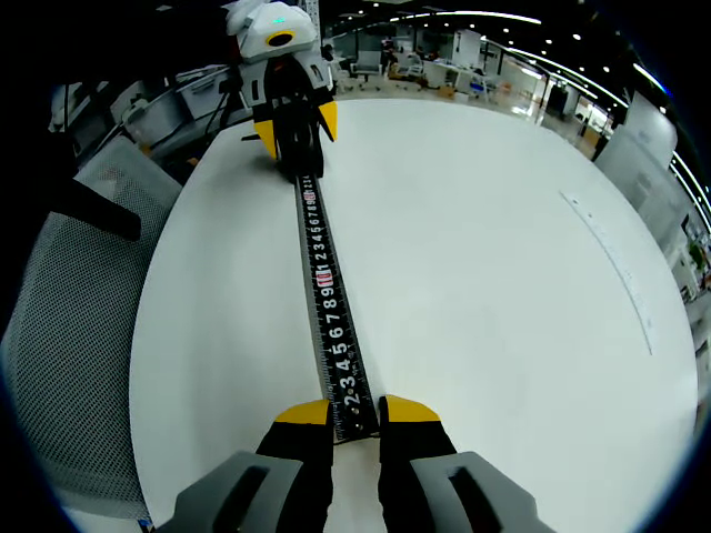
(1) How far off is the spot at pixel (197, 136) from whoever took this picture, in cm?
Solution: 74.4 cm
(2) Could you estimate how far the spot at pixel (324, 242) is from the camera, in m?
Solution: 0.182 m
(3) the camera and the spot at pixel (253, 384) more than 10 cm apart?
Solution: Yep
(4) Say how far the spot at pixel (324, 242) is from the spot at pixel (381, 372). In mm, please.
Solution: 106 mm
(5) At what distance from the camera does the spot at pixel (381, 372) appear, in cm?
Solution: 13.6 cm
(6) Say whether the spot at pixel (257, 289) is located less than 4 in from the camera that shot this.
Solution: Nope
